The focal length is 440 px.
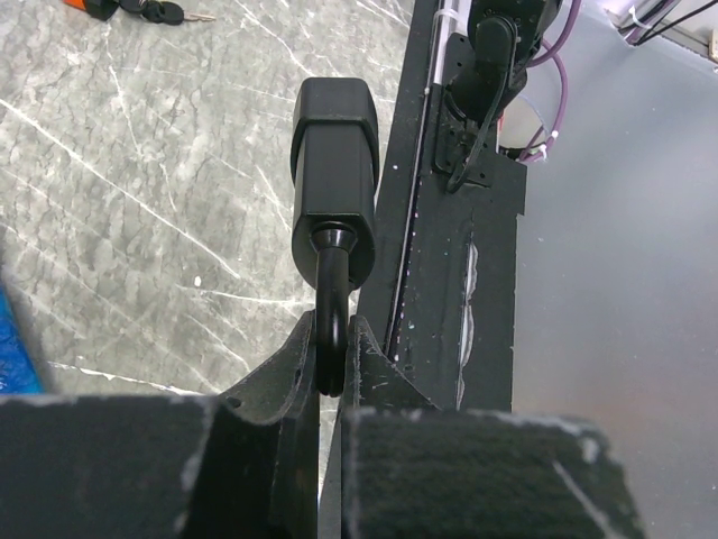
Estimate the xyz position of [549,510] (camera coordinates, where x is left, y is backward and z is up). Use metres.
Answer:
(-0.013, -0.029, -0.016)

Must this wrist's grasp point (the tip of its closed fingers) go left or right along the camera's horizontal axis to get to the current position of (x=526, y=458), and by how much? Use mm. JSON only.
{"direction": "right", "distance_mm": 18}

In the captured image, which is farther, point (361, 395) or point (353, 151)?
point (353, 151)

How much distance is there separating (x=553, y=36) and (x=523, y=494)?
70.2cm

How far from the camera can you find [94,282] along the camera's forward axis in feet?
1.079

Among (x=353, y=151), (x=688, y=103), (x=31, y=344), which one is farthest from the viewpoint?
(x=688, y=103)

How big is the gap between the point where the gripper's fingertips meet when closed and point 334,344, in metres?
0.041

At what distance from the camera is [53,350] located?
30.7 centimetres

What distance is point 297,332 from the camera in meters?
0.118

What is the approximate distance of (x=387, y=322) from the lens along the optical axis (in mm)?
393

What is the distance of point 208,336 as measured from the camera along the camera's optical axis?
1.118 feet

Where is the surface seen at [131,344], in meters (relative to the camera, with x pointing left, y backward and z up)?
(0.167, -0.323, -0.053)

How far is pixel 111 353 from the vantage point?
31.7cm

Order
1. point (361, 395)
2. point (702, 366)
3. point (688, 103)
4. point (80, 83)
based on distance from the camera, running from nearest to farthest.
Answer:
1. point (361, 395)
2. point (80, 83)
3. point (702, 366)
4. point (688, 103)

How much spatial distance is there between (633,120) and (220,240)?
1.843 feet

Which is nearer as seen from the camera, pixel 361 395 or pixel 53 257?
pixel 361 395

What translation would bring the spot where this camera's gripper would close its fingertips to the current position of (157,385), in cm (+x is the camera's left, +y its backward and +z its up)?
(14.1, -17.0, -6.5)

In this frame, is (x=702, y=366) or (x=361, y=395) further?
(x=702, y=366)

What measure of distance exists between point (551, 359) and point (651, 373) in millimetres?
127

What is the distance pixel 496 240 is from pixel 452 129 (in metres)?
0.128

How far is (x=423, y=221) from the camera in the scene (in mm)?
432

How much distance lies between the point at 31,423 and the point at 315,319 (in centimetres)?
8.2

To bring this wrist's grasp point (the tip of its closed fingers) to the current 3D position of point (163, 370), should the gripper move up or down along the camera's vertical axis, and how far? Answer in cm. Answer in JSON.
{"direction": "down", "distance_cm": 5.5}

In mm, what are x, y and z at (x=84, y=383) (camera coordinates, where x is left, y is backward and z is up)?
(192, -306, -78)

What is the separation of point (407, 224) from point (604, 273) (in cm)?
23.3

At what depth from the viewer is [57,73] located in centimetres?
37.1

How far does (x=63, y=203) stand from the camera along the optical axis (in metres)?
0.340
